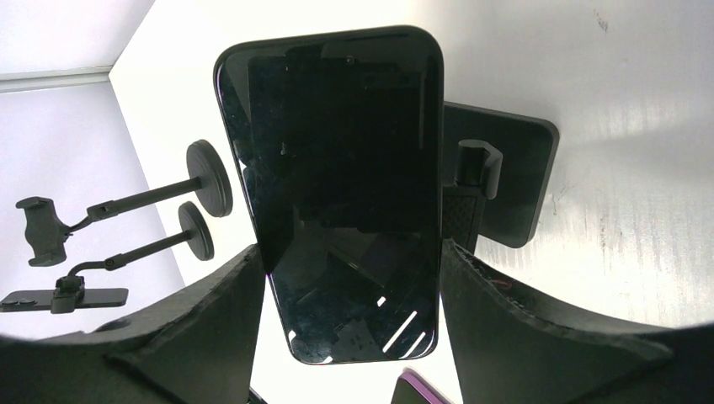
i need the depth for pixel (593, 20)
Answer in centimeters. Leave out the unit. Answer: 14.6
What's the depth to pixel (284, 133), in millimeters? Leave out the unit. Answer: 115
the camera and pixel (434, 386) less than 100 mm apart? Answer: No.
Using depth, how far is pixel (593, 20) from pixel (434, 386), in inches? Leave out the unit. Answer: 10.8
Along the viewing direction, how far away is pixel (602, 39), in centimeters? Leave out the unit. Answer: 14.6
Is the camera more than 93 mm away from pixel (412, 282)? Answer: Yes.
